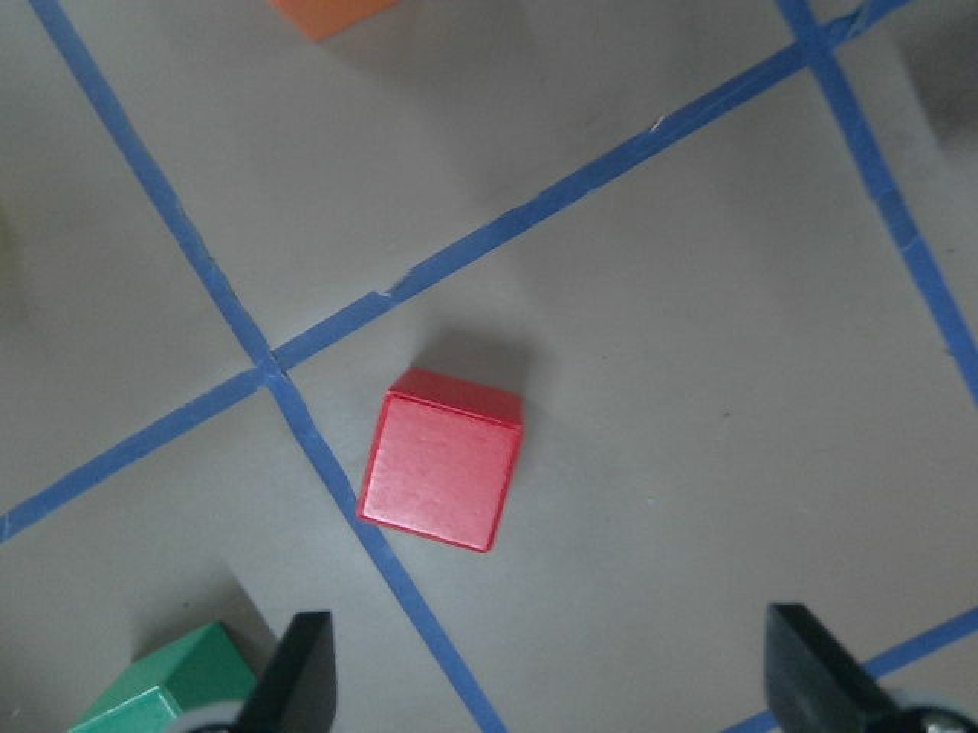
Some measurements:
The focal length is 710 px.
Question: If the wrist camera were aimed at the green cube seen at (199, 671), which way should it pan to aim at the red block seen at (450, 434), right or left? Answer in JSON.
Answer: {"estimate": "right"}

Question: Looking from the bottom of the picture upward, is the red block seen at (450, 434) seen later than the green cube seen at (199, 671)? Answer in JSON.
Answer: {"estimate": "yes"}

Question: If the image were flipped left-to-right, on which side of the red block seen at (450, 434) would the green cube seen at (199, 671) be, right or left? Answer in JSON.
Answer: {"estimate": "right"}

